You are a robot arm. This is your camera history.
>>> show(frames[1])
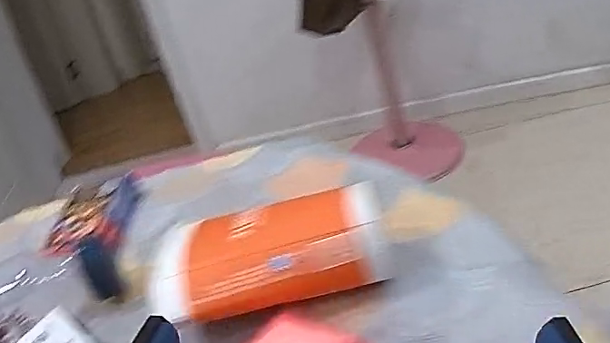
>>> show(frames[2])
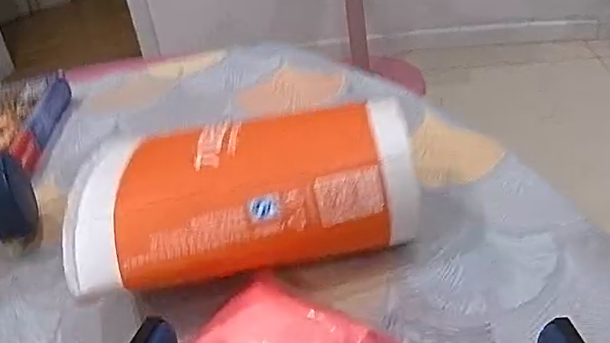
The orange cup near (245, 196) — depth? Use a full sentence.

The depth of the orange cup near (245, 196) is 168 millimeters.

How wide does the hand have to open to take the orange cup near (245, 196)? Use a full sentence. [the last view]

To grasp the orange cup near (245, 196), the gripper must open about 51 millimeters.

